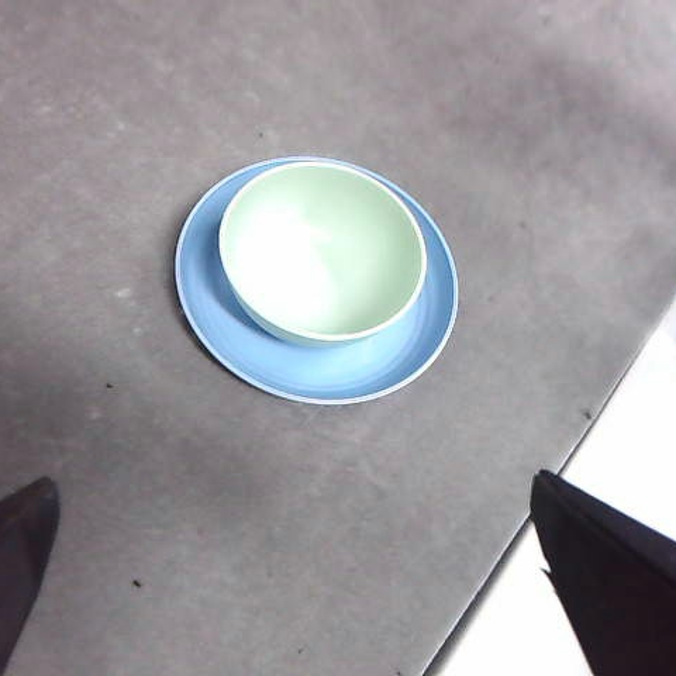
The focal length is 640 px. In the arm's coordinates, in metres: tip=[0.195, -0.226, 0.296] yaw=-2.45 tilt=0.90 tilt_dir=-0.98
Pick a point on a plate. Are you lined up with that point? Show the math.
Plate: at (366, 369)
Where the gripper would land if lowered straight down: (245, 641)
Offset right in the image ≈ 0.078 m
Offset up in the image ≈ 0.168 m
Image right, in the arm's axes = (cos(yaw), sin(yaw)) = (cos(-2.45), sin(-2.45)) = (-0.770, -0.638)
Image up, in the arm's axes = (-sin(yaw), cos(yaw)) = (0.638, -0.770)
Move = offset right * image right + offset up * image up = 0.078 * (-0.770, -0.638) + 0.168 * (0.638, -0.770) = (0.047, -0.179) m
New position = tip + move = (0.195, -0.226) + (0.047, -0.179) = (0.242, -0.405) m
Distance to move = sqrt(0.047^2 + (-0.179)^2) = 0.185 m
Lined up (within 0.02 m)? 0.185 >= 0.02, so no
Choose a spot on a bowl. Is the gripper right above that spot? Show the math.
Bowl: at (320, 245)
Where the gripper would land if lowered straight down: (245, 641)
Offset right in the image ≈ 0.047 m
Offset up in the image ≈ 0.269 m
Image right, in the arm's axes = (cos(yaw), sin(yaw)) = (cos(-2.45), sin(-2.45)) = (-0.770, -0.638)
Image up, in the arm's axes = (-sin(yaw), cos(yaw)) = (0.638, -0.770)
Move = offset right * image right + offset up * image up = 0.047 * (-0.770, -0.638) + 0.269 * (0.638, -0.770) = (0.135, -0.237) m
New position = tip + move = (0.195, -0.226) + (0.135, -0.237) = (0.330, -0.463) m
Distance to move = sqrt(0.135^2 + (-0.237)^2) = 0.273 m
Lined up (within 0.02 m)? 0.273 >= 0.02, so no
